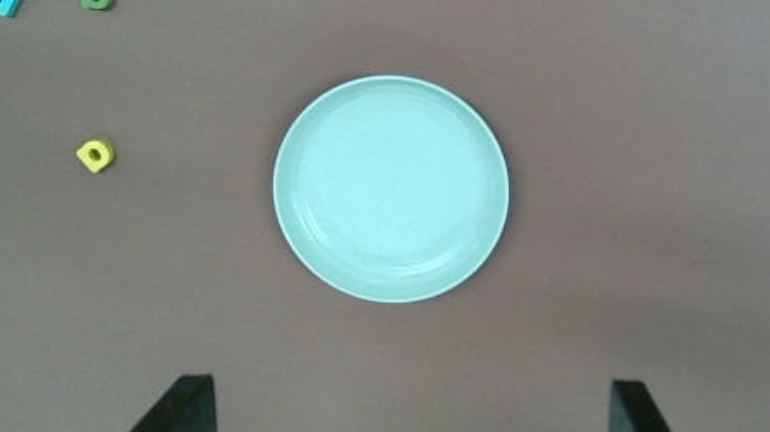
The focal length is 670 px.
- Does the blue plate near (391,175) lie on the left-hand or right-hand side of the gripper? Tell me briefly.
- With the gripper as reference, the blue plate near (391,175) sits to the left.
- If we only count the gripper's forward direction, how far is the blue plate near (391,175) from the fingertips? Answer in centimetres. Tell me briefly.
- To be level with the blue plate near (391,175), the gripper must still advance 42 centimetres.
